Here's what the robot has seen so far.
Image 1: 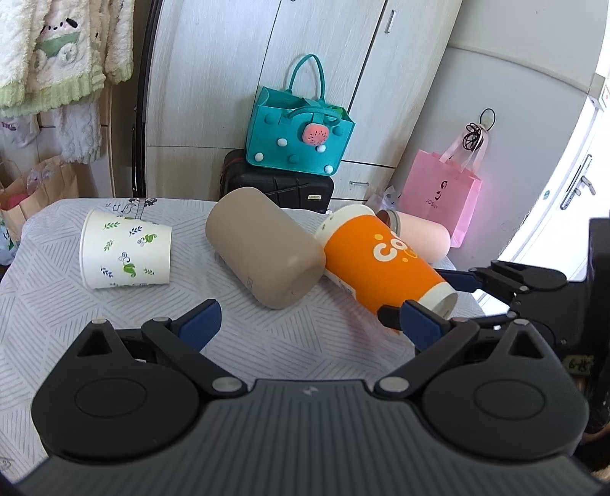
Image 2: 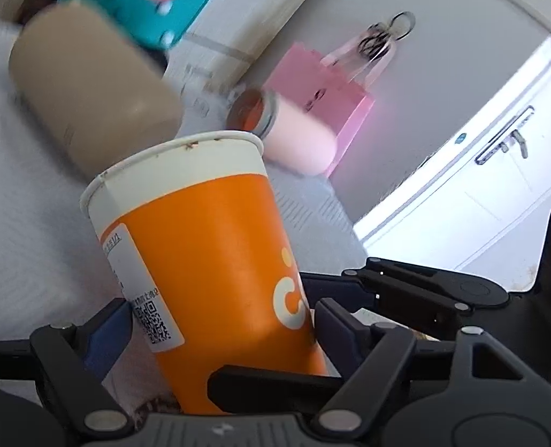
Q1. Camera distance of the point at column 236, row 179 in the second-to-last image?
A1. 78.3 cm or so.

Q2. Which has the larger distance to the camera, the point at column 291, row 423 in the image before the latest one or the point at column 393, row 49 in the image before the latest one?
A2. The point at column 393, row 49 in the image before the latest one sits farther back.

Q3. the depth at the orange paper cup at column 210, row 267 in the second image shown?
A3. Its depth is about 13.2 cm.

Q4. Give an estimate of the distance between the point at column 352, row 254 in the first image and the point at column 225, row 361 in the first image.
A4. Around 13.8 cm.

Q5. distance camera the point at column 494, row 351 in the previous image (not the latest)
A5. Approximately 6.7 cm.

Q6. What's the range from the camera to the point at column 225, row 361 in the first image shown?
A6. About 20.5 cm from the camera.

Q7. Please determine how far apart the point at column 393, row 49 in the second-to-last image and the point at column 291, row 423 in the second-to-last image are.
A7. Roughly 112.2 cm.

